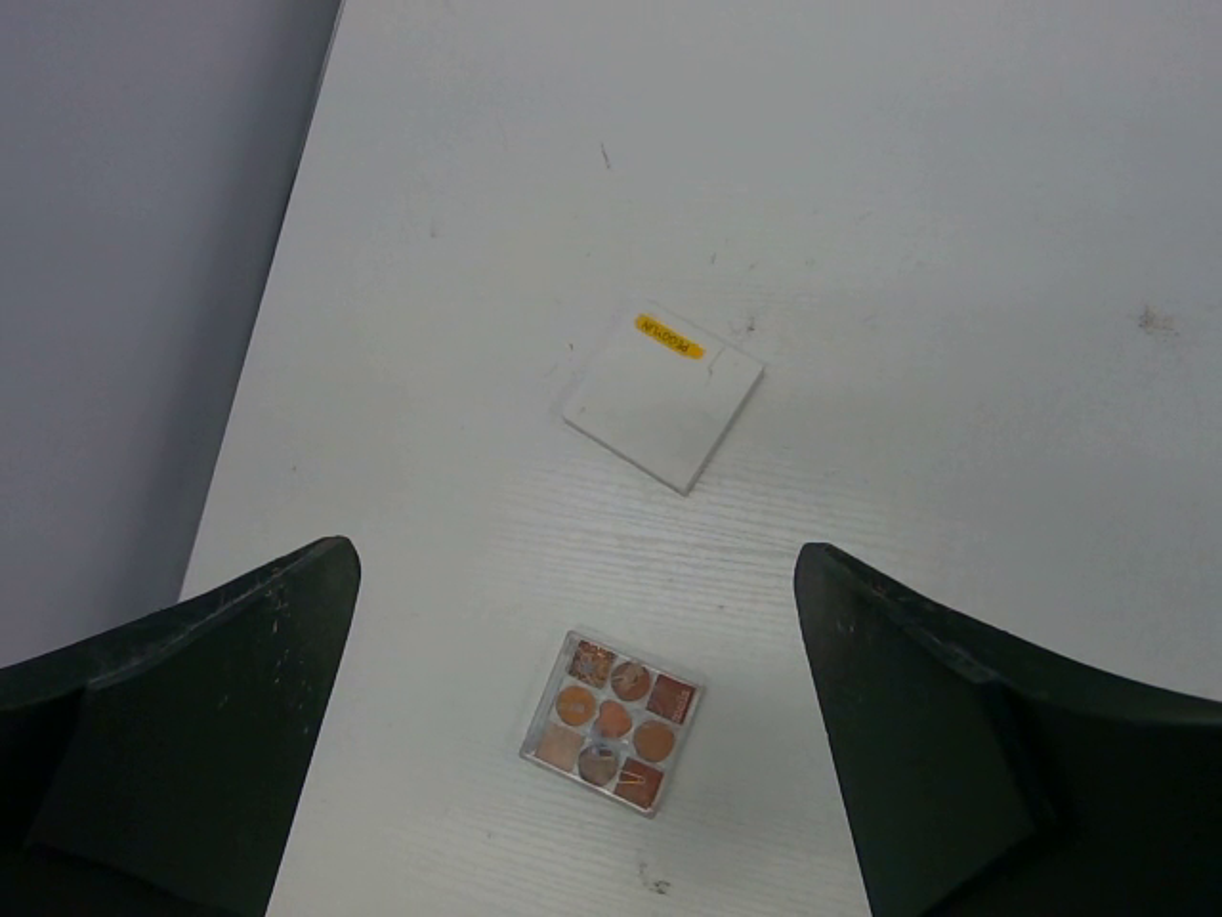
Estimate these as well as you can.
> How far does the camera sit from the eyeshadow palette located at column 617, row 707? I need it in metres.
0.358 metres.
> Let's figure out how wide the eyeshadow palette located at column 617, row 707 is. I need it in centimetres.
7.0 centimetres.
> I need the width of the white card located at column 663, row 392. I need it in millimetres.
78 millimetres.
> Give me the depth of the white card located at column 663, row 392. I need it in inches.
15.1 inches.
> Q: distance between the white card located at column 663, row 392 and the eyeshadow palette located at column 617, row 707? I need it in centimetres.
15.7 centimetres.
